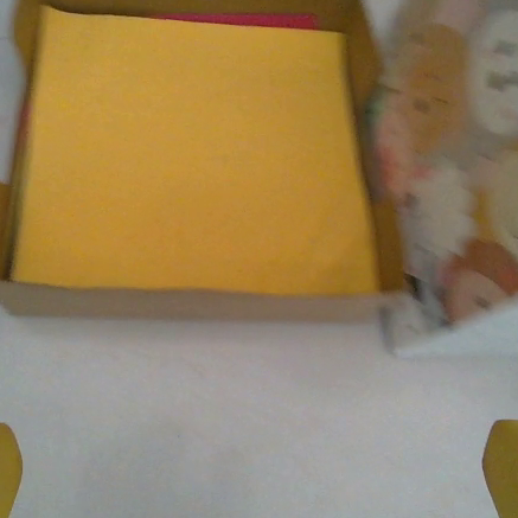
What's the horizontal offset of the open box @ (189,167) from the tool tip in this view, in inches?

1.4 inches to the left

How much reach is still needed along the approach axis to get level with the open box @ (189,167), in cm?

21.2 centimetres

